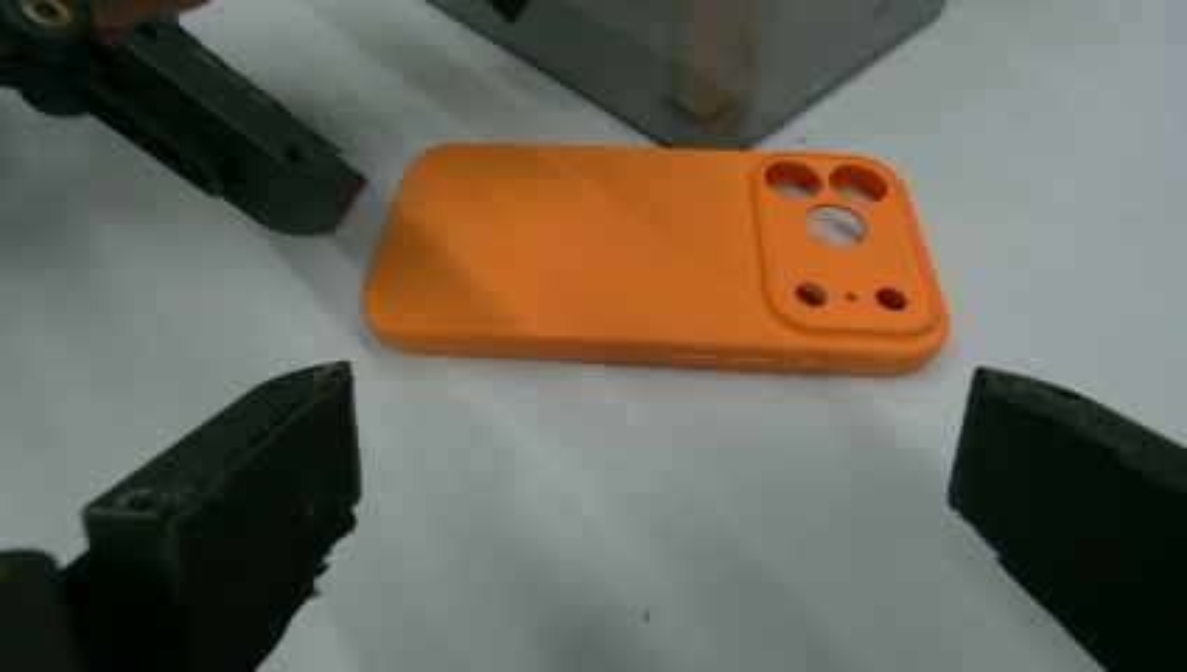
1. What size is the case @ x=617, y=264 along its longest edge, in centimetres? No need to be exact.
Probably 15 centimetres.
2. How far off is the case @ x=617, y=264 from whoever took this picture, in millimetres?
About 163 millimetres from the camera.
